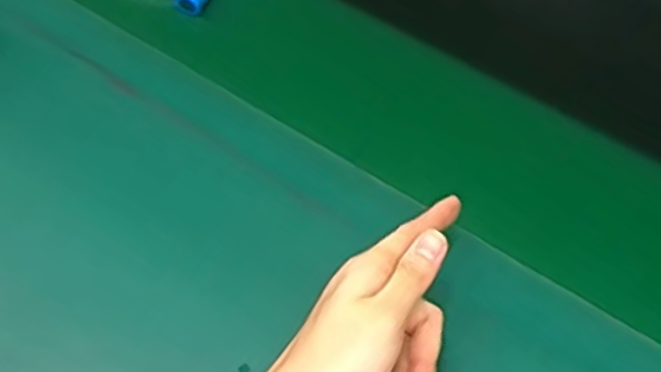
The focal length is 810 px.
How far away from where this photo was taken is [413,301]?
39.8cm

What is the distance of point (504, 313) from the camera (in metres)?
0.466

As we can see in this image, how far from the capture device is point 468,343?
1.486ft

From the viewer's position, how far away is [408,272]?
0.405 meters

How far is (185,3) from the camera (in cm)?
64.3

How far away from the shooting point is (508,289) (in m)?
0.475

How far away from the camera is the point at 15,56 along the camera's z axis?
2.075 feet

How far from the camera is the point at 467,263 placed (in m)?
0.482
